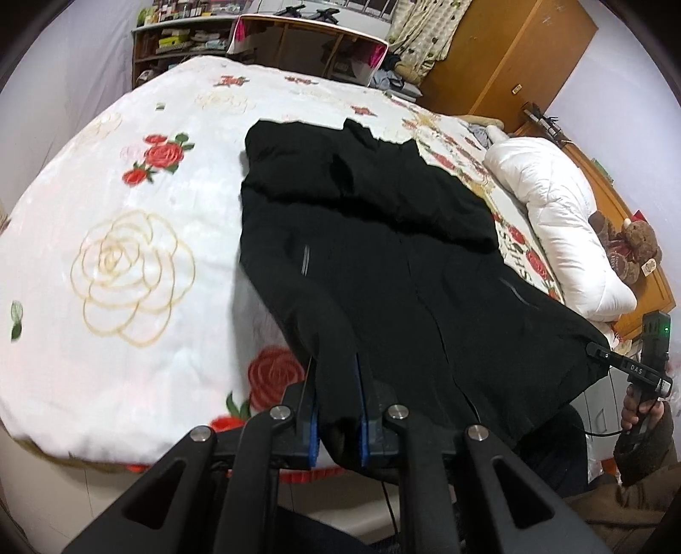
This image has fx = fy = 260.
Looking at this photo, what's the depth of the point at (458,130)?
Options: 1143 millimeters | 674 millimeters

1143 millimeters

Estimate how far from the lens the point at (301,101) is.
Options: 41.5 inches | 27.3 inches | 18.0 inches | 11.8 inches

27.3 inches

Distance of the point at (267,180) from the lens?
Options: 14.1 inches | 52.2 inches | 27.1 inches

14.1 inches

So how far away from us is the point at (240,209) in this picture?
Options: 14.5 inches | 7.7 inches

14.5 inches

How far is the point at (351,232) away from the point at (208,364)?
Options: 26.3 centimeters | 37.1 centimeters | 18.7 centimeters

26.3 centimeters

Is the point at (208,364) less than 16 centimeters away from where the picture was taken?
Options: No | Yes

No

